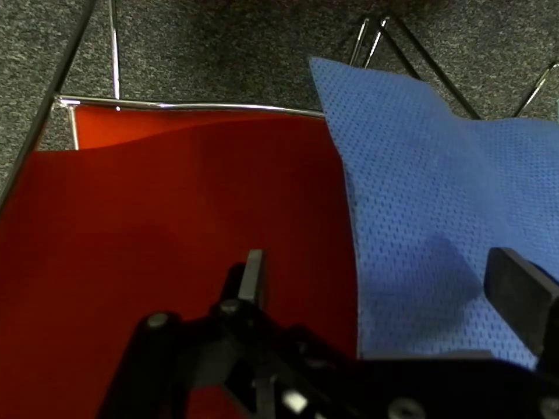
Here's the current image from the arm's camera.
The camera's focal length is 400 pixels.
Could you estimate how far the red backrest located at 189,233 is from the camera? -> It's 24.8 cm away.
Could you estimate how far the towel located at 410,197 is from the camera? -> It's 17.0 cm away.
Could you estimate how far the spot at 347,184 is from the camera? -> It's 16.2 cm away.
